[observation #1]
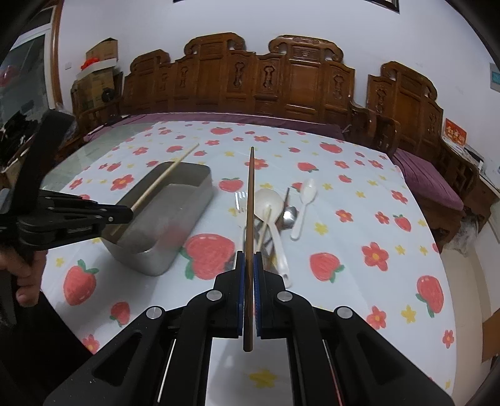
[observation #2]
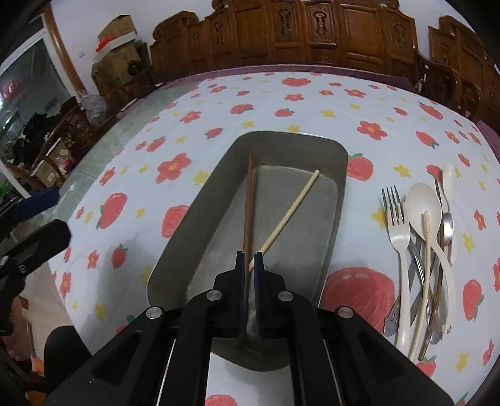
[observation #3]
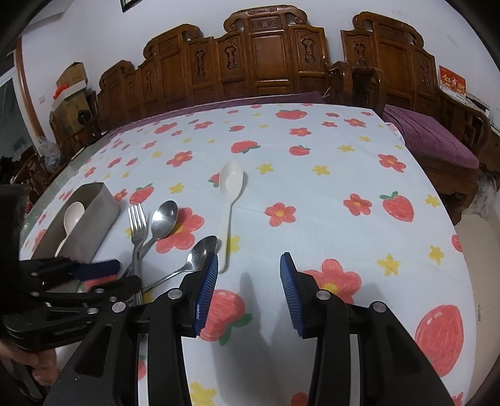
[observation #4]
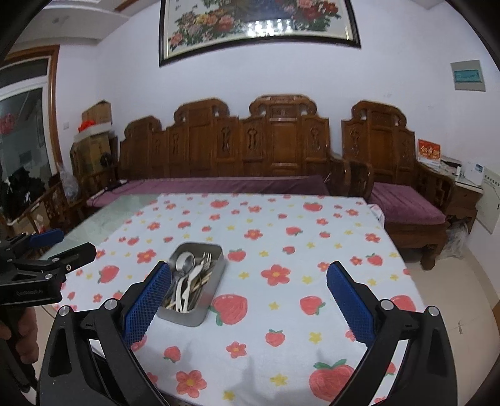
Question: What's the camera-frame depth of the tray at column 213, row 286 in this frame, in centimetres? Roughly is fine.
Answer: 39

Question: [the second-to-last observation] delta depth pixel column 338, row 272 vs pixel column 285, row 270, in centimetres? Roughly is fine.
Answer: 5

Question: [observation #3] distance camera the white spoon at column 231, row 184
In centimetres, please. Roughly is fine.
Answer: 26

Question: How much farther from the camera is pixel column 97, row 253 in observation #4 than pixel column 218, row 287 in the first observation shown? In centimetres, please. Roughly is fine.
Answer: 43

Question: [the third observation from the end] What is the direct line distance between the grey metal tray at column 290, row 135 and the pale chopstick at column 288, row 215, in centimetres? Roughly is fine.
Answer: 9

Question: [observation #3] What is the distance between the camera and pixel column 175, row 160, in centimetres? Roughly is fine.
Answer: 35

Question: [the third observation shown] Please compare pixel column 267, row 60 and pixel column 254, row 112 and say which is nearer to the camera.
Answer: pixel column 254, row 112

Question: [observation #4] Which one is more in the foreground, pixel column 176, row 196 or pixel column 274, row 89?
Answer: pixel column 176, row 196

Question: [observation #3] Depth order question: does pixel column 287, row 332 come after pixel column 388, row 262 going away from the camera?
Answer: no

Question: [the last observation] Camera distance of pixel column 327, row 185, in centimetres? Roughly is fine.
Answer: 124

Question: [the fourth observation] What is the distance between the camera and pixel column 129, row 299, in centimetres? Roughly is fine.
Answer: 7

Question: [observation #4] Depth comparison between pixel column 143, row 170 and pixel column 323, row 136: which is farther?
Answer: pixel column 143, row 170

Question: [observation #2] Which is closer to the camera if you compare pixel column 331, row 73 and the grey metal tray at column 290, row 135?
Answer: grey metal tray at column 290, row 135

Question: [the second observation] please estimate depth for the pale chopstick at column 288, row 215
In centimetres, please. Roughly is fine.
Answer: 20

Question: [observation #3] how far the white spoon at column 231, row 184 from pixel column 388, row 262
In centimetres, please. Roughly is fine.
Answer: 21

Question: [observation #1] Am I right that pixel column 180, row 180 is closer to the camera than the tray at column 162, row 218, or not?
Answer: no

